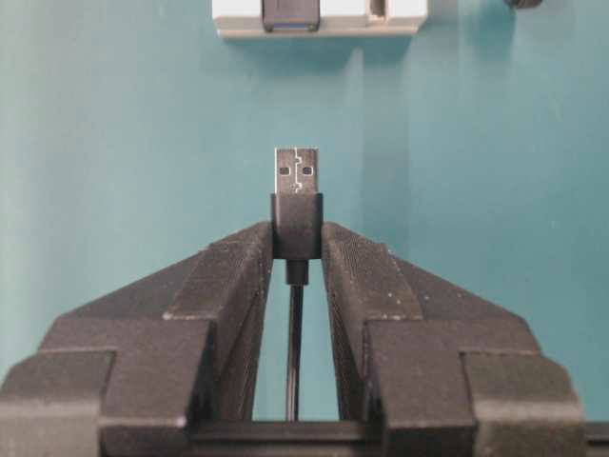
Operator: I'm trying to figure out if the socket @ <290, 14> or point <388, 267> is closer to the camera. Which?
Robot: It looks like point <388, 267> is nearer.
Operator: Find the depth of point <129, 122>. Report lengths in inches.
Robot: It's 8.1 inches away.
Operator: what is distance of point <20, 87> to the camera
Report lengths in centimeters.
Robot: The camera is 20.5 centimeters from point <20, 87>.
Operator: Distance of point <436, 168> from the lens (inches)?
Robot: About 8.3 inches.
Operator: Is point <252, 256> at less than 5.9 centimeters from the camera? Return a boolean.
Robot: false
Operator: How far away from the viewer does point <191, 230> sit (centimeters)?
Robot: Roughly 20.7 centimeters.
